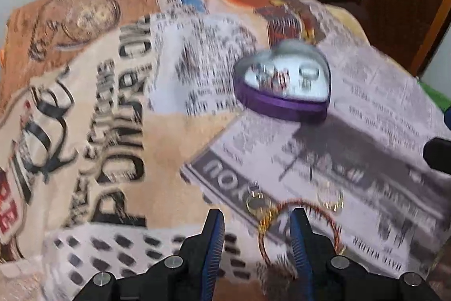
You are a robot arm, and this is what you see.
**Question:** Across, is the purple heart-shaped tin bigger than 6 in?
**Answer:** Nope.

**Question:** From this vantage point, how far off is the purple heart-shaped tin? Answer in a sentence.
**Answer:** The camera is separated from the purple heart-shaped tin by 9 in.

